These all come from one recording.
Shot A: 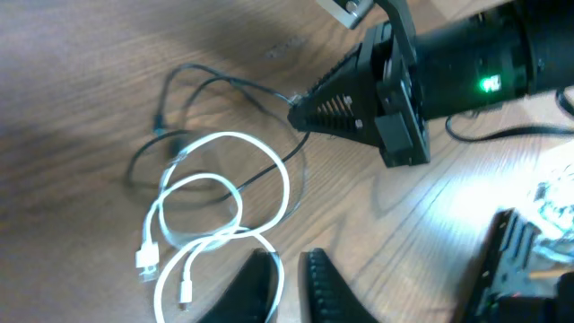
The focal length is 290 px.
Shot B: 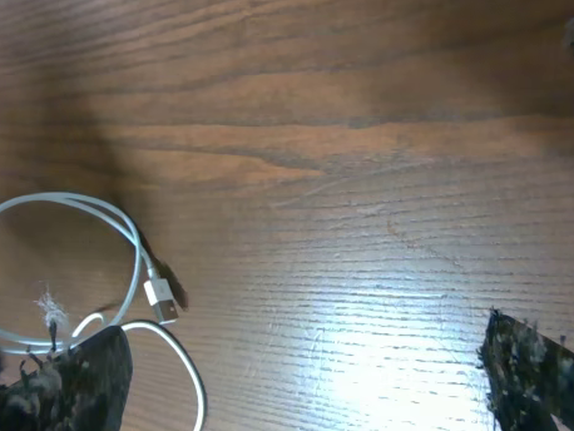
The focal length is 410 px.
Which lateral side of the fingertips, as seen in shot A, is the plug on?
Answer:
left
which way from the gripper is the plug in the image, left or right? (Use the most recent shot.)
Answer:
left
